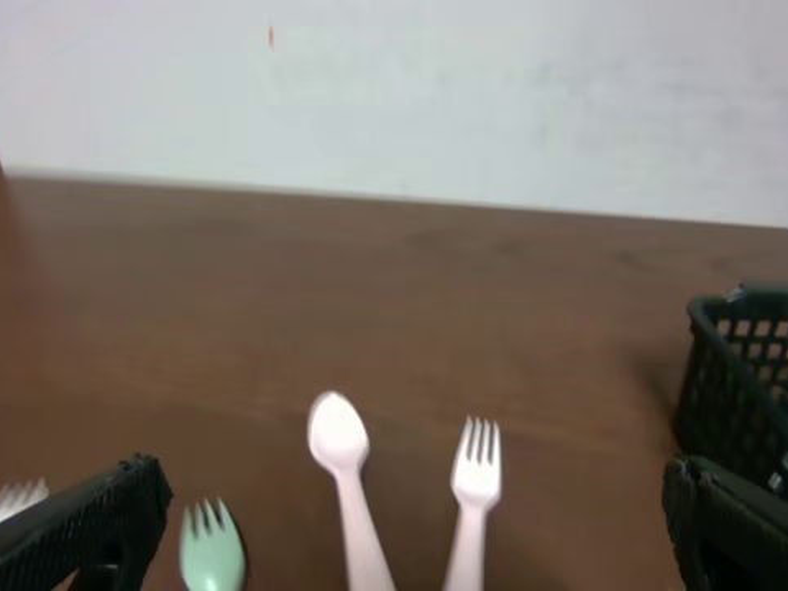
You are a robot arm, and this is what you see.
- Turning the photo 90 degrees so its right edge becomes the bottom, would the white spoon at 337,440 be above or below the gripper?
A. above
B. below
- A
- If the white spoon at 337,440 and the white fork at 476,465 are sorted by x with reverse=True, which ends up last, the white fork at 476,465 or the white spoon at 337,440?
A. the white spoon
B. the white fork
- A
